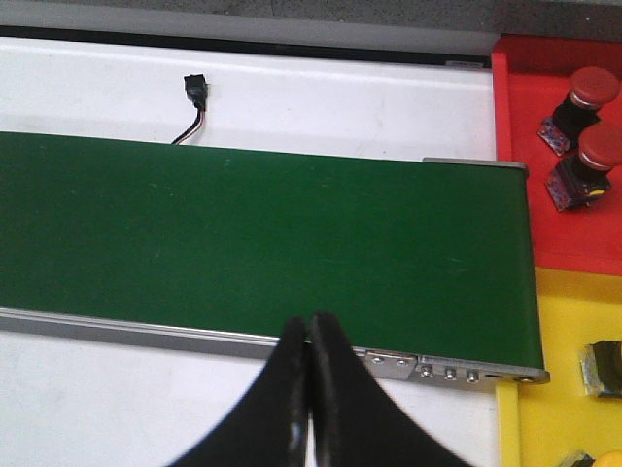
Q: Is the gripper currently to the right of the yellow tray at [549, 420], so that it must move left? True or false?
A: False
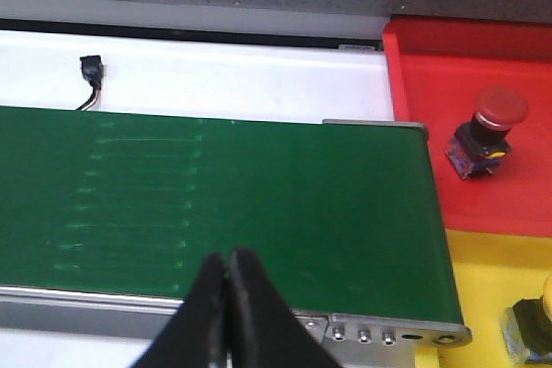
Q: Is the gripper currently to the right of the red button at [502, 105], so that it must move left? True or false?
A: False
